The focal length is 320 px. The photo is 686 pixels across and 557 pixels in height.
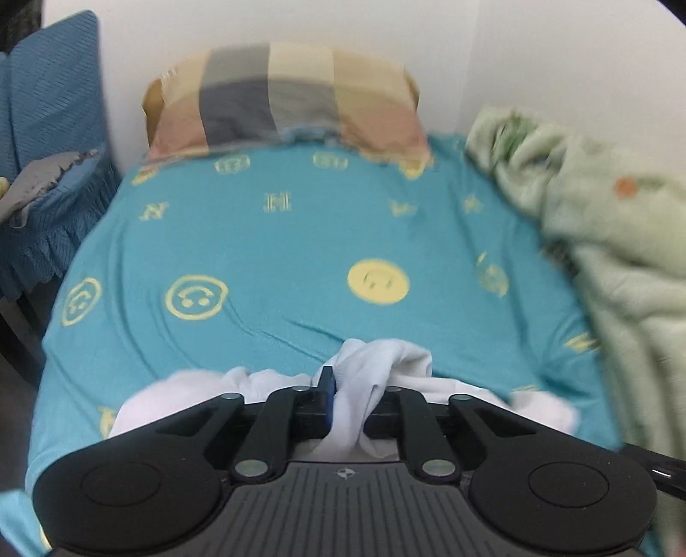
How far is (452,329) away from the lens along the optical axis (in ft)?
1.237

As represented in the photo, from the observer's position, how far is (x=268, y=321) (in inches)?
13.37

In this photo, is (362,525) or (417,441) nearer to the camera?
(362,525)

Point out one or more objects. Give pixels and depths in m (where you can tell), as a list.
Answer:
- white wall [536,52]
- bed [300,240]: 0.469 m
- checked pillow [283,99]: 0.725 m

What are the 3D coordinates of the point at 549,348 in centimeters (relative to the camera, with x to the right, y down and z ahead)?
(28.5, 7.3, 38.3)

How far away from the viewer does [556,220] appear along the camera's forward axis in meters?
0.444

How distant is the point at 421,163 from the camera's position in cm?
82.2

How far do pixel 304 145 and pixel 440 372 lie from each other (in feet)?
2.215

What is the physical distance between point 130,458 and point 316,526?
0.044m

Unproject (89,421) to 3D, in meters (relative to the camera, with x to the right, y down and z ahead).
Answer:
(-0.238, 0.115, 0.205)

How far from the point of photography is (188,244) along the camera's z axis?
43.3 centimetres

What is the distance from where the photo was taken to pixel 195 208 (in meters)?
0.509

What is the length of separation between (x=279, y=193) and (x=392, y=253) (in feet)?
0.835

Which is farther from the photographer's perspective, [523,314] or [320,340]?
[523,314]

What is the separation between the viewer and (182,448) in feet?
0.200

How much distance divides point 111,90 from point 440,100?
48.96 inches

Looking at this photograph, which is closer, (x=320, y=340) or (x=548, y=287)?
(x=320, y=340)

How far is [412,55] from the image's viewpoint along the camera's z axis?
91.7 cm
